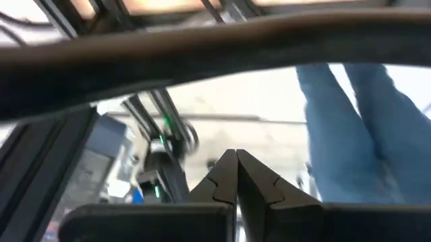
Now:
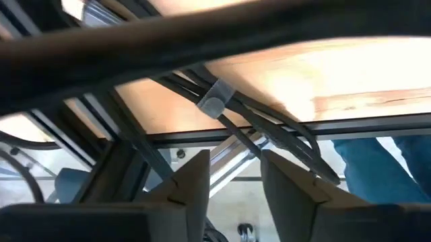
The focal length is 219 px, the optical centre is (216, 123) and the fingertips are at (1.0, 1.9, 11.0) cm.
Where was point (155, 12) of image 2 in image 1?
out of view
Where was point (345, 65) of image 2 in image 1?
out of view
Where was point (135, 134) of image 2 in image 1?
[120, 11]
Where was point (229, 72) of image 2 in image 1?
out of view
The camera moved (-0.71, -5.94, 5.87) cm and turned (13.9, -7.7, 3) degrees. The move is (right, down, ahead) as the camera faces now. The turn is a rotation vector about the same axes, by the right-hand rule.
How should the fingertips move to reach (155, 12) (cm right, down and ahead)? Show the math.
Match in image 1: out of view, so can't triangulate
Estimated depth: about 11.9 cm
Right of the camera = (x - centre x) * depth / focal length = (155 - 216) * 11.9 / 219 = -3.3 cm
Down from the camera = (y - centre y) * depth / focal length = (12 - 123) * 11.9 / 219 = -6.0 cm
Offset = (right, down, depth) - fingertips = (-3.3, -6.0, 11.9) - (1.0, 1.9, 11.0) = (-4.3, -7.9, 0.9) cm
Between the fingers? no
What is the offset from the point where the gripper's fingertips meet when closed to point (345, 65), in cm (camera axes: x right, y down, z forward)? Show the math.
Match in image 1: out of view, so can't triangulate
Estimated depth: about 12.6 cm
Right of the camera = (x - centre x) * depth / focal length = (345 - 216) * 12.6 / 219 = 7.4 cm
Down from the camera = (y - centre y) * depth / focal length = (65 - 123) * 12.6 / 219 = -3.3 cm
Offset = (right, down, depth) - fingertips = (7.4, -3.3, 12.6) - (1.0, 1.9, 11.0) = (6.4, -5.2, 1.6) cm
Between the fingers? no
